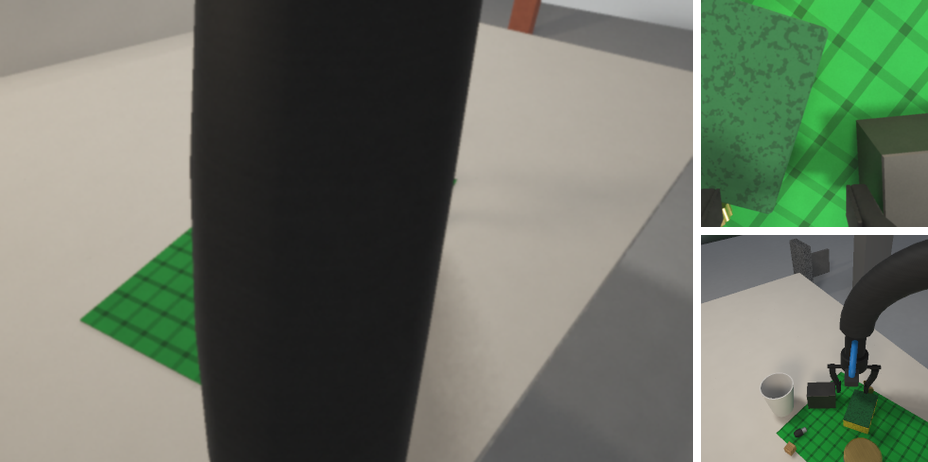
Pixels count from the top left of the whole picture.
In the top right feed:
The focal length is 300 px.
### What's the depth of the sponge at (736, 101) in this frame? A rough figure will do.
15 cm from the camera.

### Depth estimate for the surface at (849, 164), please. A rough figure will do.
Looks like 20 cm.

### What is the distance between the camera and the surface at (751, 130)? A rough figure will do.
It's about 15 cm away.

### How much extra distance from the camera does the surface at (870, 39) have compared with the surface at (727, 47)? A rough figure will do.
Looks like 4 cm.

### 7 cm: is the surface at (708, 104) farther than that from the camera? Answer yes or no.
yes

